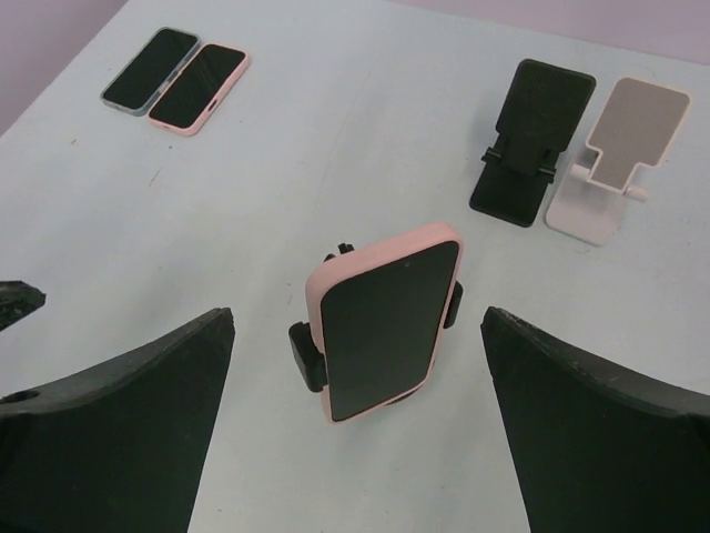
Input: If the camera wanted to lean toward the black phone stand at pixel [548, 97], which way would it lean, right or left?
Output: right
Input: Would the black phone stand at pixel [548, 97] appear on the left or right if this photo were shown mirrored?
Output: left
